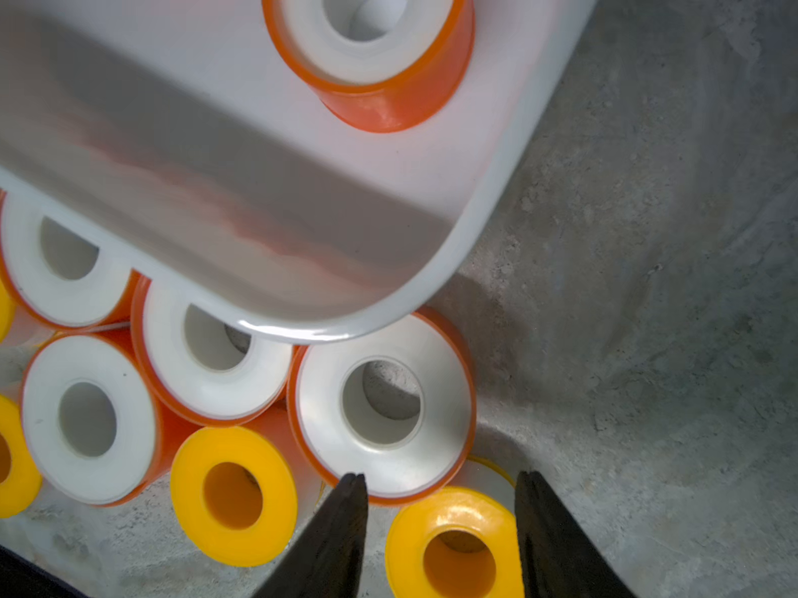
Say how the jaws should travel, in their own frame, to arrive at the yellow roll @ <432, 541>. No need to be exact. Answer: 1 mm to the left, 55 mm down and 19 mm forward in the gripper frame.
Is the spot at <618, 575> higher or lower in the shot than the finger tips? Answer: The spot at <618, 575> is lower in the shot.
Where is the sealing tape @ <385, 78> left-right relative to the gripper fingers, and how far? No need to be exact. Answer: That's 16 mm to the left.
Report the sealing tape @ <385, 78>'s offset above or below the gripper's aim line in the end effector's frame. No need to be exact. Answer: The sealing tape @ <385, 78> is 98 mm up.
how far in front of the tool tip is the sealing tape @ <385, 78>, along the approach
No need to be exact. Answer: Something like 64 mm.
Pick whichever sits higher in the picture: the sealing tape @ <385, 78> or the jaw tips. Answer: The sealing tape @ <385, 78> is higher in the picture.
